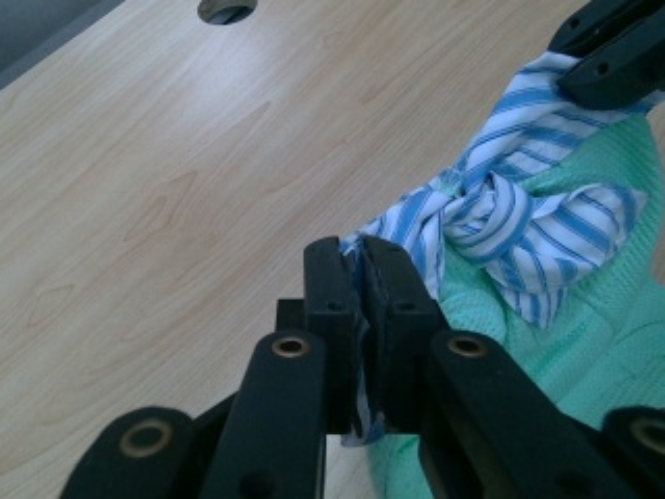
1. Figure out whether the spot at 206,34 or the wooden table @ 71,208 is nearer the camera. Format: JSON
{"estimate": "wooden table @ 71,208"}
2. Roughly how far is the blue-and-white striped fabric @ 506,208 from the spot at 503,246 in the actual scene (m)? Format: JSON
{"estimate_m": 0.012}
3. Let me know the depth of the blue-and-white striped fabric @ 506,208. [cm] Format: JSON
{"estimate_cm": 10.9}
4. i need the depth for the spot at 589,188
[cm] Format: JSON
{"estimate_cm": 12.1}
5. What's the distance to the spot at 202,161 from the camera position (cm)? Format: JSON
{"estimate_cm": 28.5}
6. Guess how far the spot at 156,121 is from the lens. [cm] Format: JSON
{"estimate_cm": 30.3}
